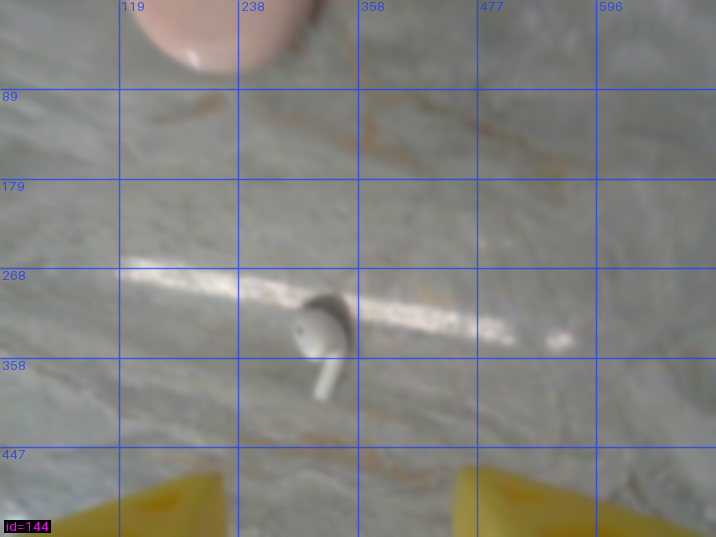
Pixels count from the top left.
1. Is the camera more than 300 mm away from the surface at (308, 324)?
no
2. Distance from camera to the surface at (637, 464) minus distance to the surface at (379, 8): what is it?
~35 mm
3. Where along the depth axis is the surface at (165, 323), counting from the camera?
~193 mm
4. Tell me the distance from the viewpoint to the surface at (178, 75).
~162 mm
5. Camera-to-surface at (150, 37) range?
~144 mm
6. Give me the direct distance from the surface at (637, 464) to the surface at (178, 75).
~184 mm
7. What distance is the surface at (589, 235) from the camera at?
~160 mm
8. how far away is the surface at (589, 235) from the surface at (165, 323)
~137 mm
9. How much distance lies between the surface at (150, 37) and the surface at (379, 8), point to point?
~59 mm
